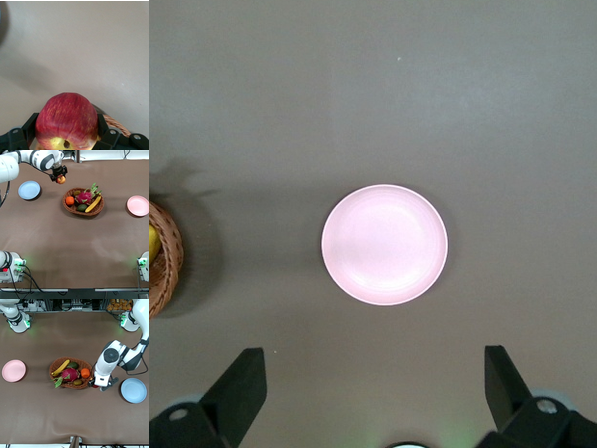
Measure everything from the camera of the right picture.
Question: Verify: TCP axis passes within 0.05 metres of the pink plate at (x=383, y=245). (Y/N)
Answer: Y

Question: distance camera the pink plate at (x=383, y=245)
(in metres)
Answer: 0.601 metres

